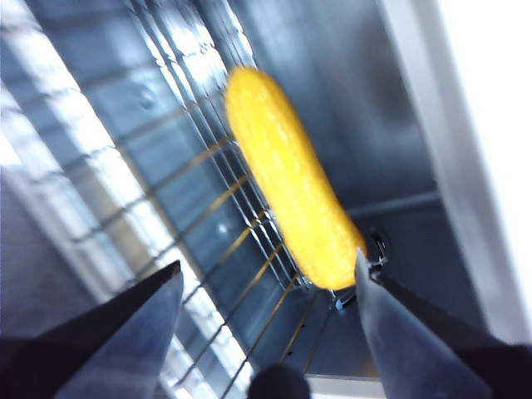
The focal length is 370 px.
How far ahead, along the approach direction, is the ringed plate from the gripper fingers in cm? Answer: I don't see any ringed plate in this image.
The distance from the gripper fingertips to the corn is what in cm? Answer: 7.4 cm
